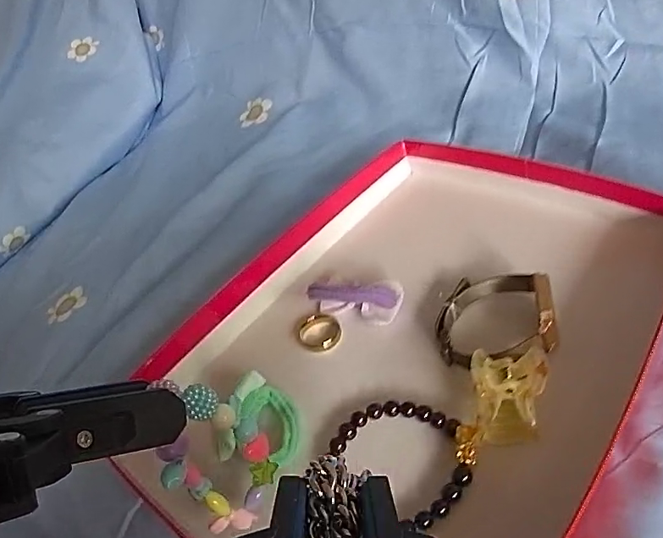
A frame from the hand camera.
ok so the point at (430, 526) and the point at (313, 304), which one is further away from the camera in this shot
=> The point at (313, 304) is farther.
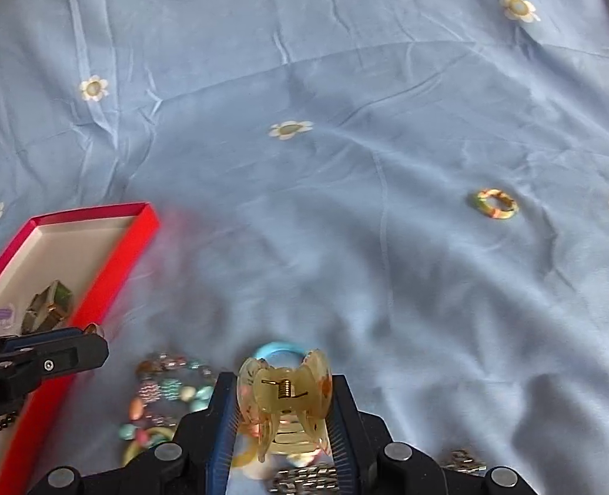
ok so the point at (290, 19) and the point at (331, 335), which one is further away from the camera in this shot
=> The point at (290, 19) is farther.
